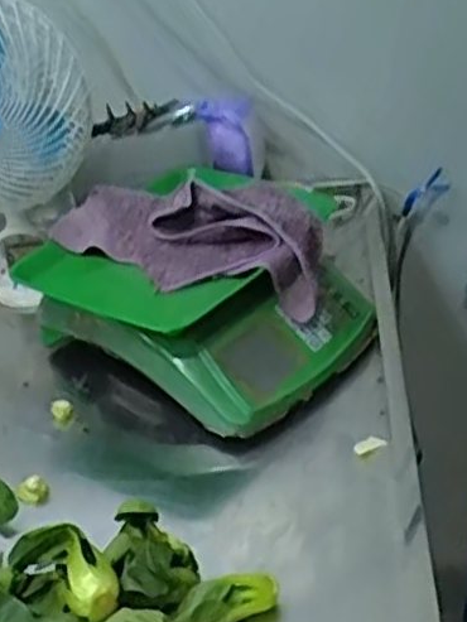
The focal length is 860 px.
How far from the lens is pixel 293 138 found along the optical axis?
4.127ft

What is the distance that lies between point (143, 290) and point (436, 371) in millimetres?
693

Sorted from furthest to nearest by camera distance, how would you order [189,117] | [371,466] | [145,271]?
[189,117]
[145,271]
[371,466]

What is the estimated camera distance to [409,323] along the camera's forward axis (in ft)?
4.47

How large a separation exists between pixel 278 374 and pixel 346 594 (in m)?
0.25

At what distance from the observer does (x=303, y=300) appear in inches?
33.66

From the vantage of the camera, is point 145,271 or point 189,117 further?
point 189,117

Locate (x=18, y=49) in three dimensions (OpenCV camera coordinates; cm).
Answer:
(-21.6, -25.9, 91.9)

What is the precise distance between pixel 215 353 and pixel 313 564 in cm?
22.6

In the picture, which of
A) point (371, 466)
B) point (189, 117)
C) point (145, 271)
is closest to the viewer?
point (371, 466)

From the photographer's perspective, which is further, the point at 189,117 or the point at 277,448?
the point at 189,117

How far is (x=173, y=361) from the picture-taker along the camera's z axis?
0.80 metres

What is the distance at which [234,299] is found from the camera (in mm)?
826

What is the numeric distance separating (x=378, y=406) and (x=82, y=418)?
0.29m

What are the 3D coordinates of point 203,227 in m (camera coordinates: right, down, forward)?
(-0.030, -0.082, 0.895)

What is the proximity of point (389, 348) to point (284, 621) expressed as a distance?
1.180 feet

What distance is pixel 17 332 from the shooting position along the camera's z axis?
103.8 cm

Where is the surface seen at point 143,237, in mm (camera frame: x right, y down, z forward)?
(-93, -73, 913)

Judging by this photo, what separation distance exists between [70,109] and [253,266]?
0.909 ft

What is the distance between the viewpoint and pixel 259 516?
0.71 meters

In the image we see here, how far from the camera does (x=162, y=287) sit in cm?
86.0

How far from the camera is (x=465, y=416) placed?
138.9 centimetres
